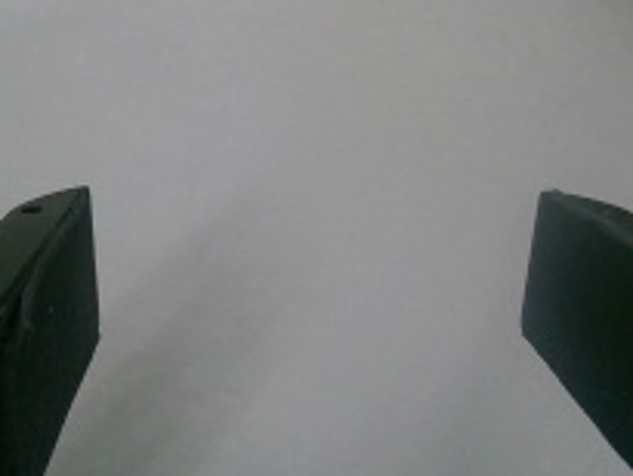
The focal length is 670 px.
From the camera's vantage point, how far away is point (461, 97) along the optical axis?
21.7 centimetres

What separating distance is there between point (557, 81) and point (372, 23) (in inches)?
2.71

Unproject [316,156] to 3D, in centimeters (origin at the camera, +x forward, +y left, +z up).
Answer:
(18.5, 0.0, 2.3)

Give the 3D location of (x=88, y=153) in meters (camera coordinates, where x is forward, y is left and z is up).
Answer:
(0.160, 0.057, 0.021)

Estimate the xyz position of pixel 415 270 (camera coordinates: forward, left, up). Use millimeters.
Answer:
(179, -25, -8)

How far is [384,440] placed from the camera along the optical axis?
0.15 meters

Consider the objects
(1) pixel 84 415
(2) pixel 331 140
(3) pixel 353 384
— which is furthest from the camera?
(2) pixel 331 140

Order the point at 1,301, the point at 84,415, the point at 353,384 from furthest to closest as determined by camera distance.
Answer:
the point at 353,384 → the point at 84,415 → the point at 1,301

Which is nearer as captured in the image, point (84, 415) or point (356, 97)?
point (84, 415)

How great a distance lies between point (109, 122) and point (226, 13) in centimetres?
5.6

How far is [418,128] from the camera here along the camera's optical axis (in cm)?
20.4

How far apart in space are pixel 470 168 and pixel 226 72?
7.7 centimetres

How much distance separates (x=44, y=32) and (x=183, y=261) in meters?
0.07

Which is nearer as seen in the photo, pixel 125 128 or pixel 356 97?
pixel 125 128

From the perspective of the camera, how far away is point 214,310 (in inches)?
6.03

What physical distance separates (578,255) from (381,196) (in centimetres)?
9.1

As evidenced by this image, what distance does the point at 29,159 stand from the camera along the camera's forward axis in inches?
6.02

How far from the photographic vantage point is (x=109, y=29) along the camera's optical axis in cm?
17.9

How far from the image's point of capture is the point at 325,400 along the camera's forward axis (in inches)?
6.05

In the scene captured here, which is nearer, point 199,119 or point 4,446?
point 4,446

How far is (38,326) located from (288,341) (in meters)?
0.09

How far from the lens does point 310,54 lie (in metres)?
0.20

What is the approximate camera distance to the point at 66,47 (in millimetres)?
171
